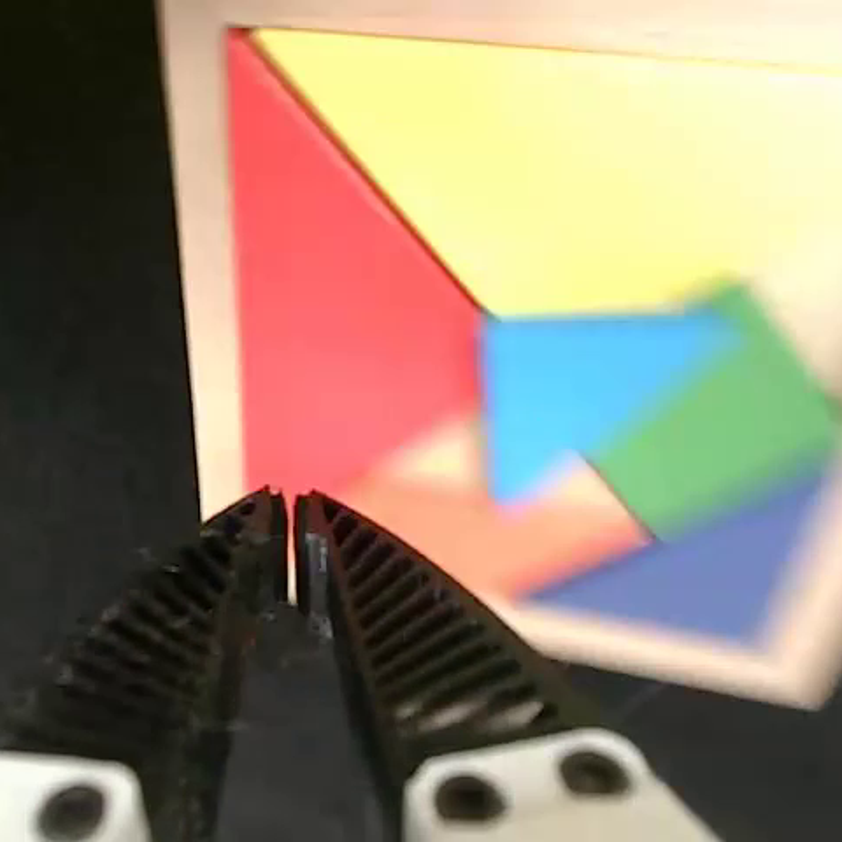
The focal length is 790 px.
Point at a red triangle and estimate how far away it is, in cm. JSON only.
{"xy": [330, 334], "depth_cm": 13.3}
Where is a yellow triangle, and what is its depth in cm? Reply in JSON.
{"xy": [576, 176], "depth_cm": 11.5}
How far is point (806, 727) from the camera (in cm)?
17.3
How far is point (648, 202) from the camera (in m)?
0.116
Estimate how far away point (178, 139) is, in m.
0.120
